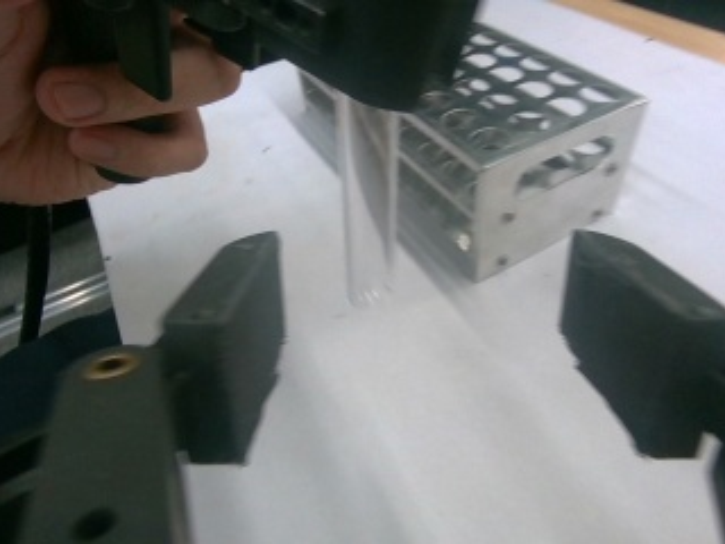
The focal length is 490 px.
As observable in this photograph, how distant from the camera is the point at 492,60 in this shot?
11.13 inches

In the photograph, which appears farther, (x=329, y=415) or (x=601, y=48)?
(x=601, y=48)

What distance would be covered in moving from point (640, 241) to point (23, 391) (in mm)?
365

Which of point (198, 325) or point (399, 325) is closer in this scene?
point (198, 325)

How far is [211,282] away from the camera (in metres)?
0.085

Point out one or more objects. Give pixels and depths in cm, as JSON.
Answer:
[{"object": "metal rack", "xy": [497, 146], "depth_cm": 22.4}]

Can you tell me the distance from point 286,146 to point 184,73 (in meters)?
0.226

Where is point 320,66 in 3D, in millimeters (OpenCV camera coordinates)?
(-9, -45, 108)

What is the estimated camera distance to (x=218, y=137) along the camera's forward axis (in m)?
0.404

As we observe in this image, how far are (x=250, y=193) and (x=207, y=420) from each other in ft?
0.931

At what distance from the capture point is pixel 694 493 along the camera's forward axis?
0.581 feet

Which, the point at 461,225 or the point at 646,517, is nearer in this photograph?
the point at 646,517

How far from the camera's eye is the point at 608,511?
17.7 cm

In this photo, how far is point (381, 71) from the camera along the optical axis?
10.0 cm

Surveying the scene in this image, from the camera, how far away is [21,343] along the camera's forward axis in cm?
32.9

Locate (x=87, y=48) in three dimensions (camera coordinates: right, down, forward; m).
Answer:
(-0.088, -0.072, 0.162)

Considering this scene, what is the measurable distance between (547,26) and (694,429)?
50.7 cm

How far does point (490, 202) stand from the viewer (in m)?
0.230
